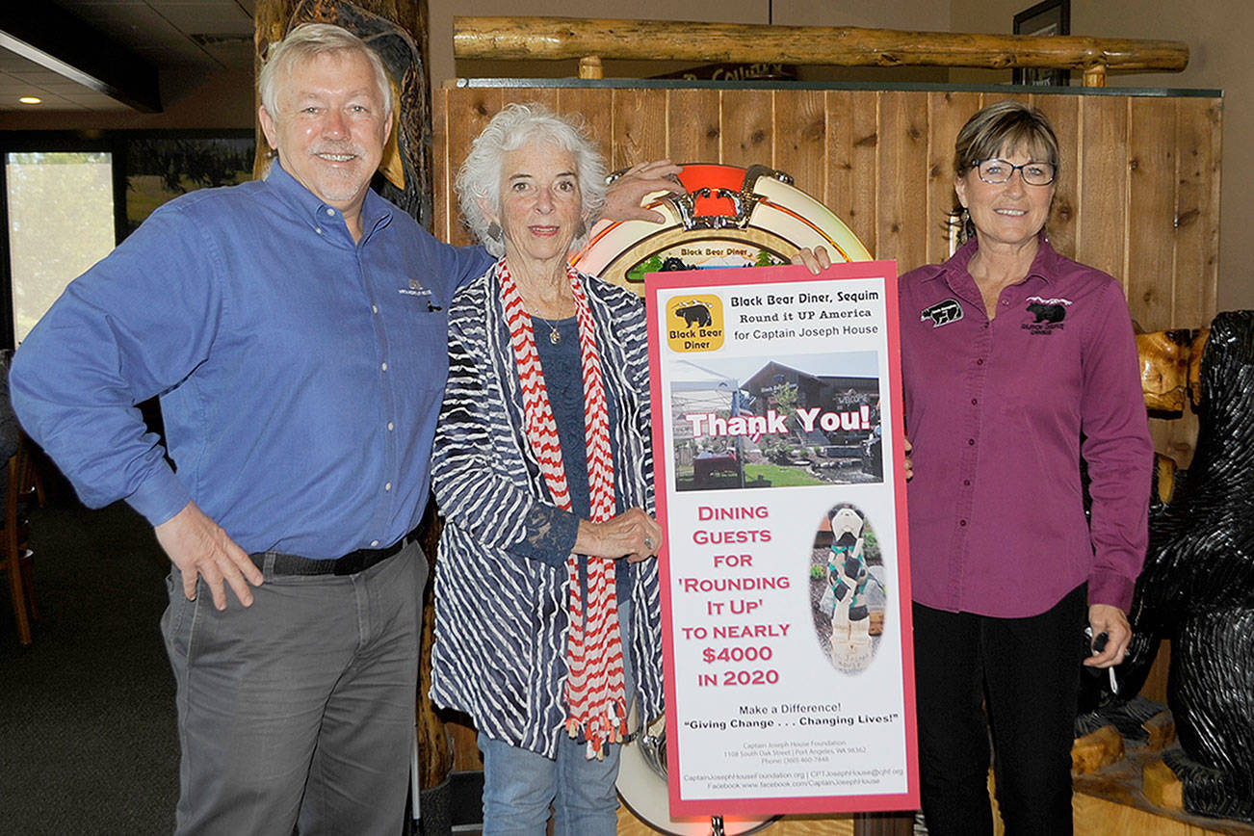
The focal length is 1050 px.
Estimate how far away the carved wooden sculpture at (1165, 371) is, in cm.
236.5
